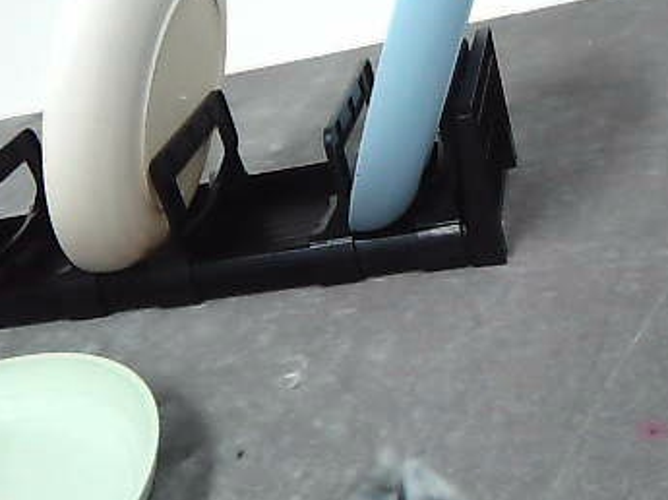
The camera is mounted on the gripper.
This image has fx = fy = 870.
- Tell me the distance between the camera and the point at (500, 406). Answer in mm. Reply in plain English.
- The z-distance from the camera to the point at (500, 406) is 322 millimeters.
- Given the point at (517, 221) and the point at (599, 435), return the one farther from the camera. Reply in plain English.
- Of the point at (517, 221) and the point at (599, 435), the one sitting further away is the point at (517, 221).
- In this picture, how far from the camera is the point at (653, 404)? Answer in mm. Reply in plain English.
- The point at (653, 404) appears at a camera distance of 298 millimeters.
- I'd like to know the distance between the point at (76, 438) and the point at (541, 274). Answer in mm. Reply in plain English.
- In the real scene, the point at (76, 438) and the point at (541, 274) are separated by 215 millimeters, point to point.
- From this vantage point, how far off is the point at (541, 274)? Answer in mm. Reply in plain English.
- From where the picture was taken, the point at (541, 274) is about 390 millimeters away.
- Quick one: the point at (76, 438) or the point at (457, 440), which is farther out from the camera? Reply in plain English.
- In this photo, of the point at (457, 440) and the point at (76, 438), the more distant one is the point at (76, 438).
